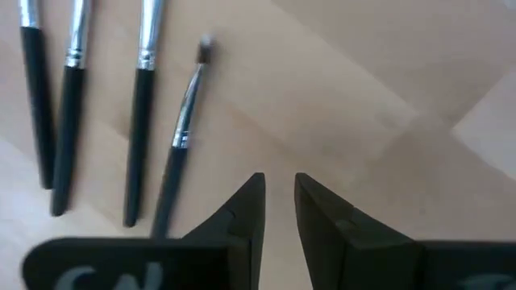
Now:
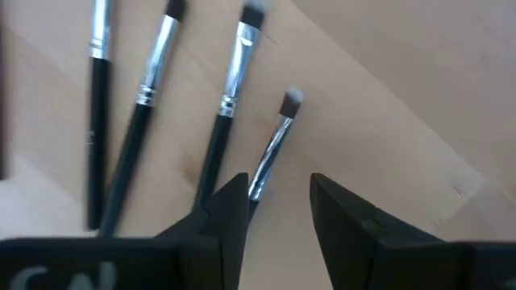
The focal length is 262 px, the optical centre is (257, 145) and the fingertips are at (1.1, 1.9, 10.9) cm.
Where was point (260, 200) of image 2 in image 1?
[186, 147]
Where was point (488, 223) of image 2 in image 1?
[421, 152]
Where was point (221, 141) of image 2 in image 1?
[146, 94]
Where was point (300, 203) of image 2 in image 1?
[233, 152]
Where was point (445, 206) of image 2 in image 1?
[379, 141]
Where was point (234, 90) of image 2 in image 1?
[149, 43]
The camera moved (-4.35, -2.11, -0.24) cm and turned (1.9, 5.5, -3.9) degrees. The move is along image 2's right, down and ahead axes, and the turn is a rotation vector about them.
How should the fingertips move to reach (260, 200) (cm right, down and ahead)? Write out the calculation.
In image 1: (186, 147)
Lens distortion: small
With the camera's turn undone = (186, 147) rotated by (-1.9, -5.5, 3.9) degrees = (158, 150)
Shift in x = 158 - 260 = -102 px
Pixels from centre = 158 - 257 = -99 px
Depth = (focal length * move right - pixels from centre * move ahead) / shift = (262 * (-4.35) - (-99) * (-0.24)) / (-102) = (-1139.7 - 23.76) / (-102) = -1163.46 / (-102) = 11.4 cm
Right of the camera = (x - centre x) * depth / focal length = (260 - 257) * 11.4 / 262 = 0.1 cm
Down from the camera = (y - centre y) * depth / focal length = (200 - 145) * 11.4 / 262 = 2.4 cm
Offset = (right, down, depth) - fingertips = (0.1, 2.4, 11.4) - (1.1, 1.9, 10.9) = (-1.0, 0.5, 0.5) cm
Would the fingertips close on that exact spot? yes
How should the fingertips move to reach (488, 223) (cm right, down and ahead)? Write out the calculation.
In image 1: (421, 152)
Lens distortion: small
With the camera's turn undone = (421, 152) rotated by (-1.9, -5.5, 3.9) degrees = (387, 170)
Shift in x = 387 - 488 = -101 px
Pixels from centre = 387 - 257 = 130 px
Depth = (focal length * move right - pixels from centre * move ahead) / shift = (262 * (-4.35) - 130 * (-0.24)) / (-101) = (-1139.7 - (-31.2)) / (-101) = -1108.5 / (-101) = 11.0 cm
Right of the camera = (x - centre x) * depth / focal length = (488 - 257) * 11.0 / 262 = 9.7 cm
Down from the camera = (y - centre y) * depth / focal length = (223 - 145) * 11.0 / 262 = 3.3 cm
Offset = (right, down, depth) - fingertips = (9.7, 3.3, 11.0) - (1.1, 1.9, 10.9) = (8.6, 1.4, 0.1) cm
Would the fingertips close on that exact spot? no
